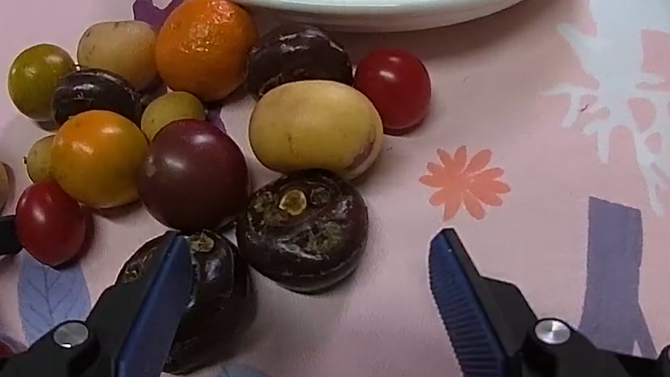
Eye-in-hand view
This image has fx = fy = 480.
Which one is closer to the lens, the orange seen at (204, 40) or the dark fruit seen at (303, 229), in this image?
the dark fruit
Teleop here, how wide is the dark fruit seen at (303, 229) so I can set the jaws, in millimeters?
about 42 millimeters
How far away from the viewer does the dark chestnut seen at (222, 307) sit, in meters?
about 0.132 meters
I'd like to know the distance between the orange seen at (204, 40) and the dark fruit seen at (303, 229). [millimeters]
about 89 millimeters
